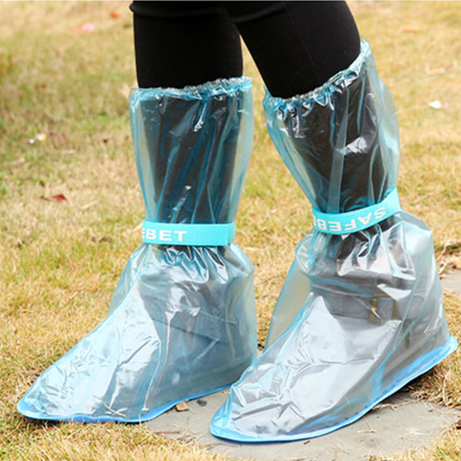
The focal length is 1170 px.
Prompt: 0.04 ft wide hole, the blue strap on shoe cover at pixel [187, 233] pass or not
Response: No

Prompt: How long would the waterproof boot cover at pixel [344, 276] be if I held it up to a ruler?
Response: Somewhere around 1.3 ft.

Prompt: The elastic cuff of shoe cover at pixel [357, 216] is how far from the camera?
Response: 4.0 ft from the camera.

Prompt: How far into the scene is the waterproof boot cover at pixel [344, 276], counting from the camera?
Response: Looks like 4.0 ft.

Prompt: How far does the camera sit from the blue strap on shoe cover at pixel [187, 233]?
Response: It's 4.3 ft away.

